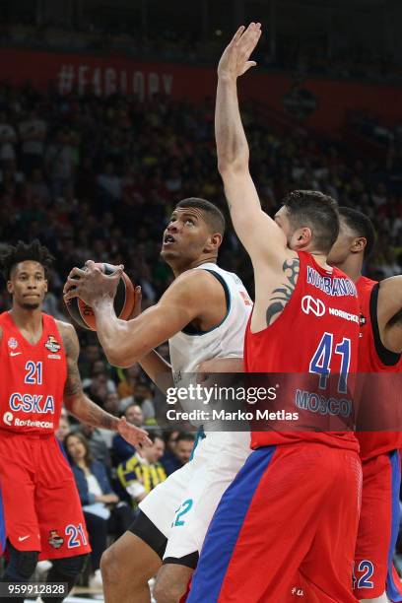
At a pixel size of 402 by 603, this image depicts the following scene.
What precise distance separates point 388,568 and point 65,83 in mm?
31498

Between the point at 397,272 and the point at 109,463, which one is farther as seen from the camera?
the point at 397,272

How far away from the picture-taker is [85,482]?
1758 centimetres

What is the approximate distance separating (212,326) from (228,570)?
1.61 meters

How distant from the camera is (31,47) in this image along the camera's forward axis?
128 feet

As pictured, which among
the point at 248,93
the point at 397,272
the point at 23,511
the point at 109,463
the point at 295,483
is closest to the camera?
the point at 295,483

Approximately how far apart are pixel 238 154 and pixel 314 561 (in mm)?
1580

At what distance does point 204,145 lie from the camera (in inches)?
1509

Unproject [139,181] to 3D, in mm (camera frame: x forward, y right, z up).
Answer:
(34344, -1052, 2045)

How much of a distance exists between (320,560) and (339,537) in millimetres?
122

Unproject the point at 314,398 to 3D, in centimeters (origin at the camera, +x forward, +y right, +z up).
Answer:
(741, 42, -36)

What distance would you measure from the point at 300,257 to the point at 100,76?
33525 millimetres

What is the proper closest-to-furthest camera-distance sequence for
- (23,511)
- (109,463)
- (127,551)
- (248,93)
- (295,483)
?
(295,483) → (127,551) → (23,511) → (109,463) → (248,93)

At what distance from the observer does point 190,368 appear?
869cm

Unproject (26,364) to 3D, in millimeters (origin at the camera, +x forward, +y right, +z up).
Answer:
(12498, -1087, -389)

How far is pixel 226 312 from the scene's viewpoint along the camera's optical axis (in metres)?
8.41

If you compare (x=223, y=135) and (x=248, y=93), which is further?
(x=248, y=93)

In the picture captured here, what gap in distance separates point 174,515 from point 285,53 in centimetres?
3886

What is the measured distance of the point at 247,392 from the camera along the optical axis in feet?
25.9

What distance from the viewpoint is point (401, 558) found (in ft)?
66.7

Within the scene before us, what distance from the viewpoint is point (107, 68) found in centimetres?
4081

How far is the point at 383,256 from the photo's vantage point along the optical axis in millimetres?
33877

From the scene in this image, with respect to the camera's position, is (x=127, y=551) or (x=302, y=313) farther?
(x=127, y=551)
